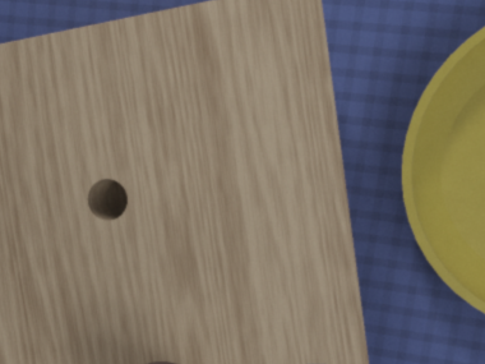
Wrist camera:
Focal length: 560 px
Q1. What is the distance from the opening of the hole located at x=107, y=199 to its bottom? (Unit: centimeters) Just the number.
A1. 1.7

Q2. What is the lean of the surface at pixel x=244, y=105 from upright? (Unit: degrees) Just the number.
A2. 90

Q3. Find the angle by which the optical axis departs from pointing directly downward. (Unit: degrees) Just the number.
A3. 5

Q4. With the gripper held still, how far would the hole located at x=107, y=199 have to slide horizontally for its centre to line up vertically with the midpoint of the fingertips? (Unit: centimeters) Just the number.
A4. 4.5

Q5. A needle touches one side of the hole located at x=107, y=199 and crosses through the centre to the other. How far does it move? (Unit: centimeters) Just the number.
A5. 1.4

